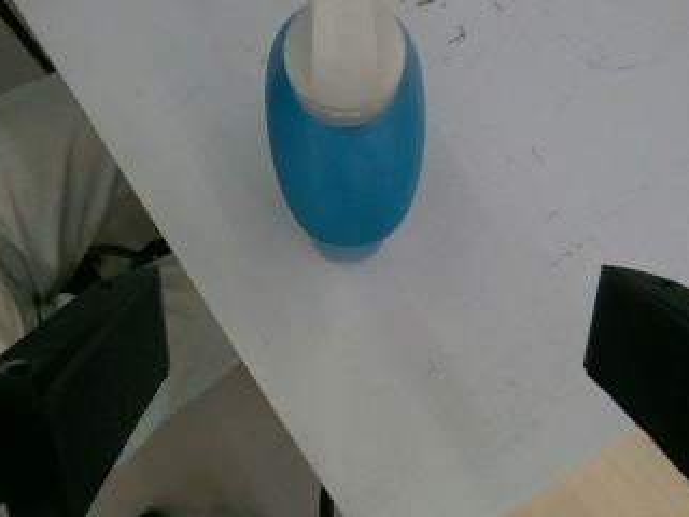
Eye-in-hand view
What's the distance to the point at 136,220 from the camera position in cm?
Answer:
88.0
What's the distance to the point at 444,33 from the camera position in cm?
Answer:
31.8
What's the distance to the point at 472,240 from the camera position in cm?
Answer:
31.2
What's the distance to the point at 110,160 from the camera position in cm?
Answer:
47.9
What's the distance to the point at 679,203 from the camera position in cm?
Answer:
31.4
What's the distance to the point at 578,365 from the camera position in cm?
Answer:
30.9
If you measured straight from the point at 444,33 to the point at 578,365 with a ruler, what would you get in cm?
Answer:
23.9
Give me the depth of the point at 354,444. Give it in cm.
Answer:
30.7
